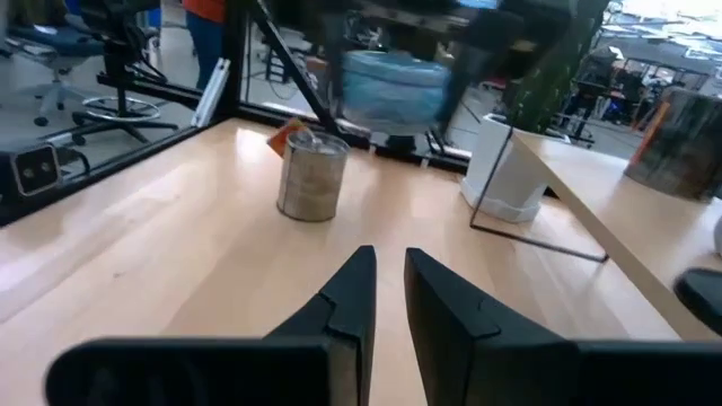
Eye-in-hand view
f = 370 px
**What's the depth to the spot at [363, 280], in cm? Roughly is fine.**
Roughly 8 cm from the viewpoint.

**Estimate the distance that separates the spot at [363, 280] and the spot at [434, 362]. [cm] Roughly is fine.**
Somewhere around 2 cm.

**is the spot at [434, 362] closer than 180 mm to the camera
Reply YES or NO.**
YES.

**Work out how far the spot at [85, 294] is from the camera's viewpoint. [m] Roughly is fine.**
It's roughly 0.27 m from the lens.

